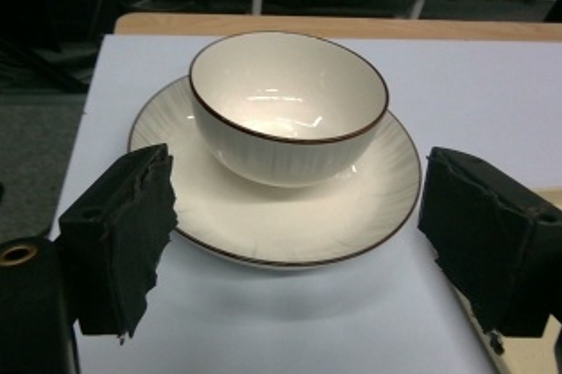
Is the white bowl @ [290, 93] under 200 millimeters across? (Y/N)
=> Y
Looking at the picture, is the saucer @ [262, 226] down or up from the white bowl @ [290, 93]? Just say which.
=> down
